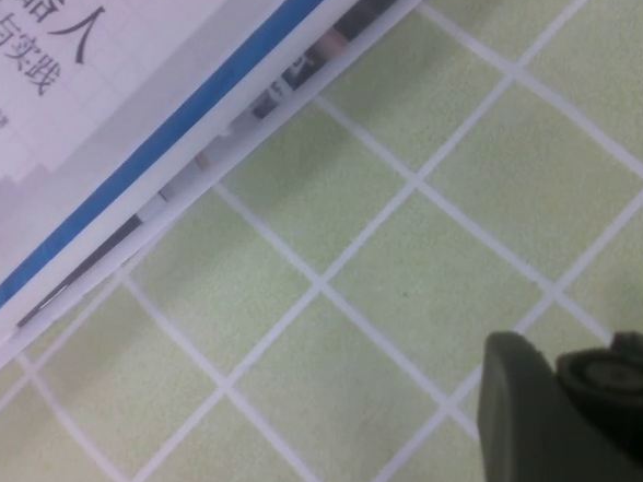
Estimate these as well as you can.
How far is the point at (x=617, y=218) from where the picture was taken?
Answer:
Close to 17.4 cm.
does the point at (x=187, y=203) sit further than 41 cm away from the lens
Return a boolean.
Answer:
False
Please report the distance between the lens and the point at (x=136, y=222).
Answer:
That's 20.3 cm.
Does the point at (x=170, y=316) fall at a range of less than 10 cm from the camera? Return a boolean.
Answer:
False
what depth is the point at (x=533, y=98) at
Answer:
The camera is 18.7 cm from the point at (x=533, y=98).
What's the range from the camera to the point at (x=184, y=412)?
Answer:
Roughly 18.8 cm.
